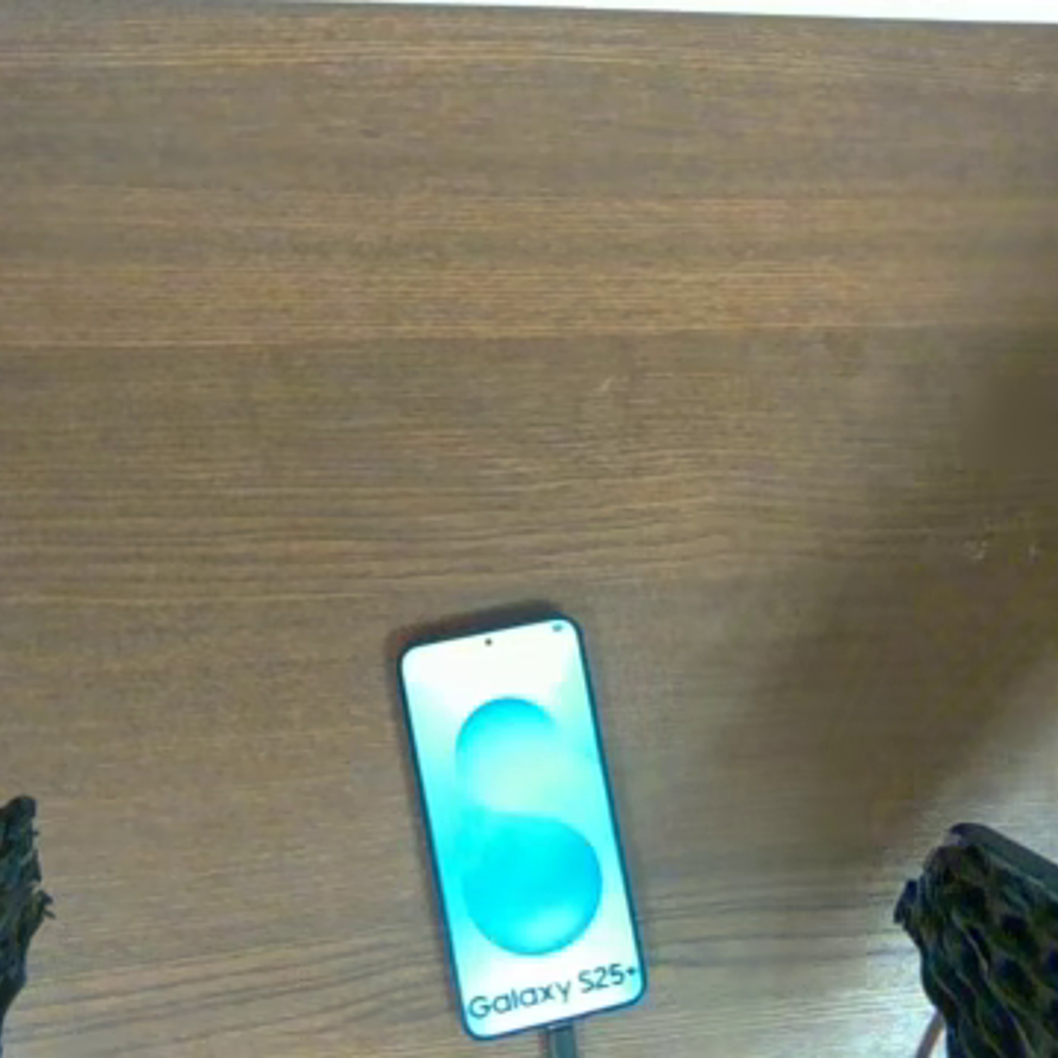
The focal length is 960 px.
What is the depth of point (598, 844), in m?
0.384
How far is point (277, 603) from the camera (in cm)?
38.4
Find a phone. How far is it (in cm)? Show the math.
Position in the image: (495, 680)
Edge pixels: (430, 843), (612, 809)
Apparent size = √((612 − 430)² + (843 − 809)²) = 185 px
Physical size ≈ 7.4 cm
Depth = focal length × physical size ÷ apparent size = 960 × 7.4 ÷ 185 = 38.4 cm
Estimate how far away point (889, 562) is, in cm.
42.1
